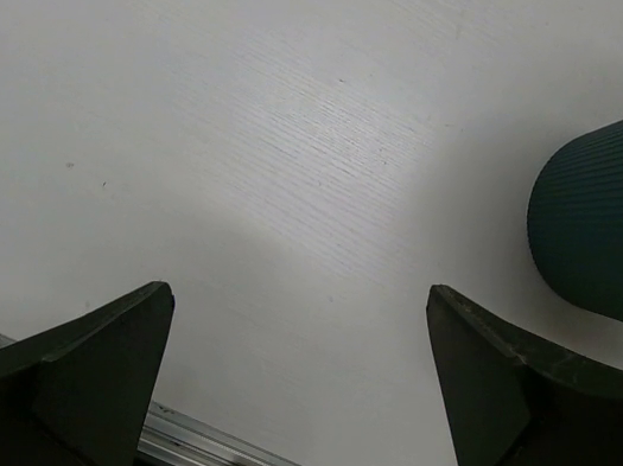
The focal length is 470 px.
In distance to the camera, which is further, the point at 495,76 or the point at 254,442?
the point at 495,76

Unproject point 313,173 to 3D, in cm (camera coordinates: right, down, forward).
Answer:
(0.2, -4.7, 37.4)

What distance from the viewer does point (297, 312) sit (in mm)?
373

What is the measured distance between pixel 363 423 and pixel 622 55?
39.9cm

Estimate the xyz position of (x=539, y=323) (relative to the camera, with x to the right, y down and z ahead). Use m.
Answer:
(0.202, 0.080, 0.408)

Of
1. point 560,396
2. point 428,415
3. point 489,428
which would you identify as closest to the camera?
point 560,396

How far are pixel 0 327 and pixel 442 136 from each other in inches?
14.72

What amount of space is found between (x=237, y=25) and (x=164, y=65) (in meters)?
0.065

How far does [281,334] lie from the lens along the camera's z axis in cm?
37.2

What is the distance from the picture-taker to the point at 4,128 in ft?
1.110

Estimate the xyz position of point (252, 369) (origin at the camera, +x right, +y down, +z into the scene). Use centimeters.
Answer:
(-4.7, 10.9, 36.8)

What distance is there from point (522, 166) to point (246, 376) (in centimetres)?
29.3

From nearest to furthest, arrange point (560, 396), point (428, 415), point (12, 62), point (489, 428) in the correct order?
point (560, 396)
point (489, 428)
point (12, 62)
point (428, 415)

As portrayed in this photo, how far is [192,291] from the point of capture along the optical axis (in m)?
0.360

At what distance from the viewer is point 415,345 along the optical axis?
15.35 inches

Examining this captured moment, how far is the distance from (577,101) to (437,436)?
0.319 metres

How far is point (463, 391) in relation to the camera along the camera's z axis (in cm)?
11.4

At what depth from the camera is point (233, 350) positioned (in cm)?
36.6

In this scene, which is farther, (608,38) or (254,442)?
(608,38)

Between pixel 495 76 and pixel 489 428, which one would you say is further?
pixel 495 76

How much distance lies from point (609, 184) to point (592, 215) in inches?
0.94

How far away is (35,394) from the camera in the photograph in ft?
0.258

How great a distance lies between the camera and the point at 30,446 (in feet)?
0.253
